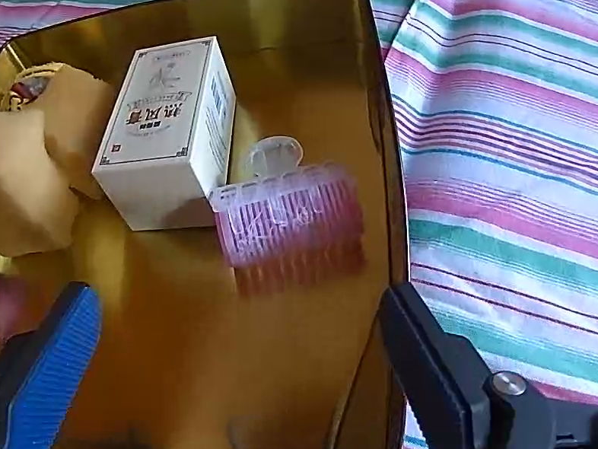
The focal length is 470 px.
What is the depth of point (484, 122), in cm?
24.3
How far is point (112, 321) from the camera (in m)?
0.221
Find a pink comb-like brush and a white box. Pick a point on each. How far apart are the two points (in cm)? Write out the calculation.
Pink comb-like brush: pixel (287, 230), depth ~ 19.7 cm
White box: pixel (166, 132), depth ~ 21.8 cm
Difference across the image ~ 7.0 cm
Depth difference = 21.8 - 19.7 = 2.1 cm
Distance = sqrt(difference across the image**2 + depth difference**2) = sqrt(7.0**2 + 2.1**2) = 7.3 cm
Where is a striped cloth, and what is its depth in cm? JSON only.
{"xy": [554, 116], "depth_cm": 23.4}
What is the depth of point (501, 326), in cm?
17.5
